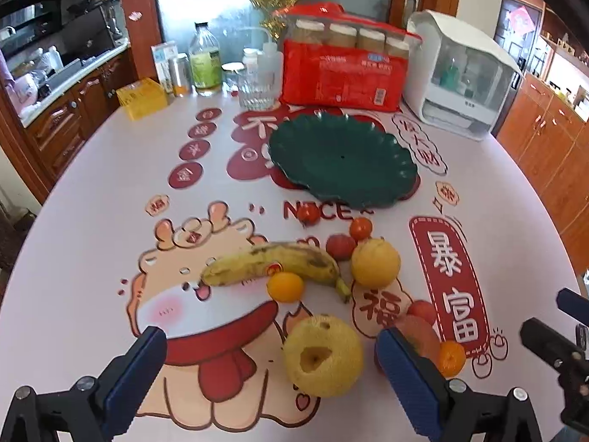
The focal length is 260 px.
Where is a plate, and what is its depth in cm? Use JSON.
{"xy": [341, 158], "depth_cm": 37.8}
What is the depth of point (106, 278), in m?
0.277
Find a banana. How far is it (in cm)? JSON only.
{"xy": [266, 259], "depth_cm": 25.5}
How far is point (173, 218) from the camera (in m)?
0.324
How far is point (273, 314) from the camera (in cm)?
25.8
